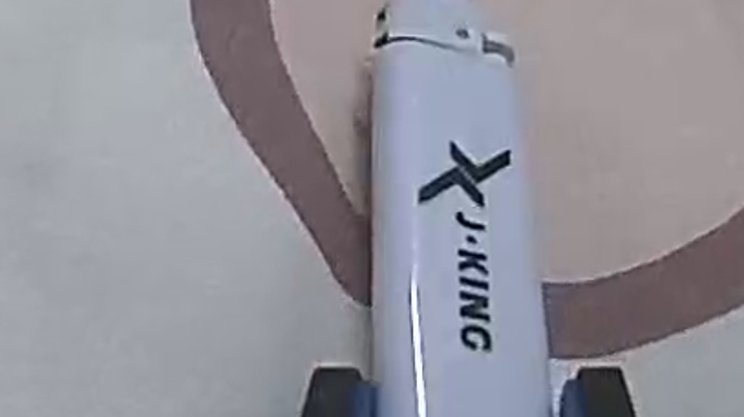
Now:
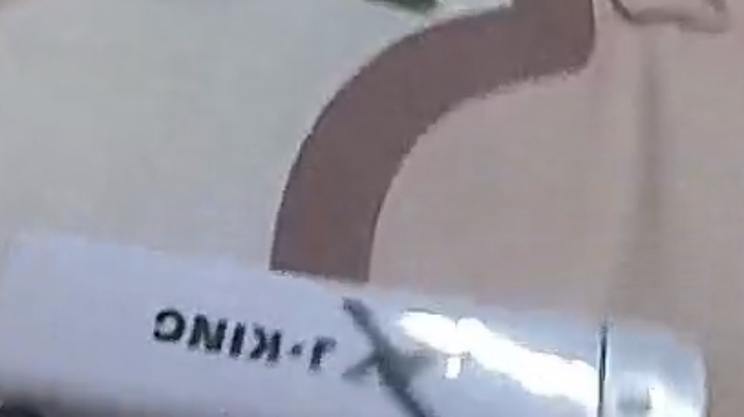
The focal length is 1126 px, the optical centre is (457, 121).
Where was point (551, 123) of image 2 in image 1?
out of view
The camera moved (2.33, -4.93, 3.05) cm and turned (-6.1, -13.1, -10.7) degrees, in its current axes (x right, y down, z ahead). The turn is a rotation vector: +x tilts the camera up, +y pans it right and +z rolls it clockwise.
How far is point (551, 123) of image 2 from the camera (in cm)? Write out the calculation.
In image 1: out of view, so can't triangulate
Estimated depth ≈ 14.1 cm
